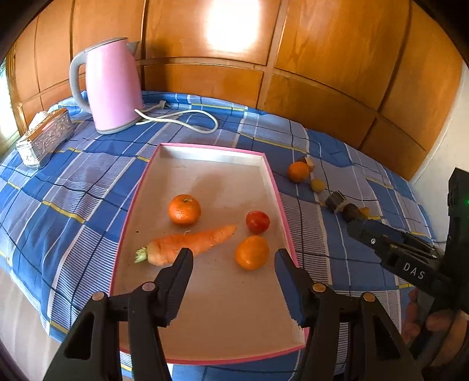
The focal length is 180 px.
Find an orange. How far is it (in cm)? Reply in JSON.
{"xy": [251, 254], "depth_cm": 17.9}
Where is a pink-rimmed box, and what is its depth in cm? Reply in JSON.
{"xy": [233, 316], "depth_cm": 15.8}
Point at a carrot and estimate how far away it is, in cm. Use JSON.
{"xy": [161, 251], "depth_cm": 16.3}
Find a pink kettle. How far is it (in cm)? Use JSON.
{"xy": [113, 83], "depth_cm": 26.6}
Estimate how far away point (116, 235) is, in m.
0.198
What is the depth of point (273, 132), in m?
0.413
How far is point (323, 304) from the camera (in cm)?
6.2
